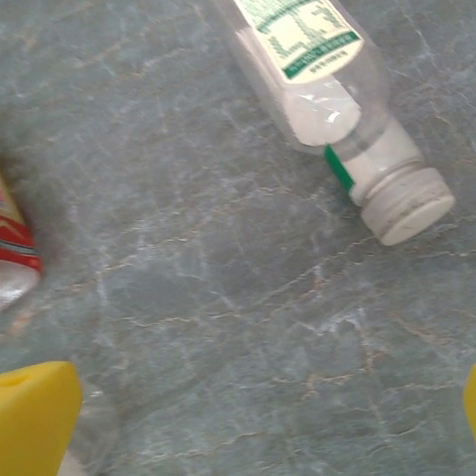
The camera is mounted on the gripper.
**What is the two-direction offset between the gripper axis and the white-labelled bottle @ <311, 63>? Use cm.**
right by 1.9 cm, up by 6.5 cm

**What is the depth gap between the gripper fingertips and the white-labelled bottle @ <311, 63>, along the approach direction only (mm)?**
roughly 134 mm

